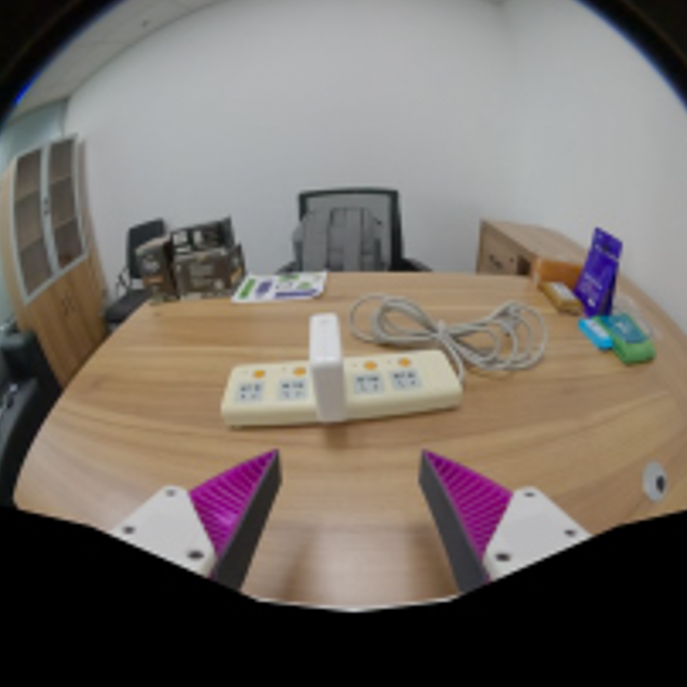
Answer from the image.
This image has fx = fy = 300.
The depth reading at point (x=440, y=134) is 51.8 inches.
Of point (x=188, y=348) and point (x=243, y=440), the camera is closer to point (x=243, y=440).
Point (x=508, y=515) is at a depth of 3.1 inches.
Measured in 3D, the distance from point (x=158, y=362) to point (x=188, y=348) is 2.4 inches.
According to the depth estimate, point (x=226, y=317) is 21.0 inches from the camera.
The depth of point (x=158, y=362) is 16.8 inches.
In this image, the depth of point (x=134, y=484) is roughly 9.5 inches.
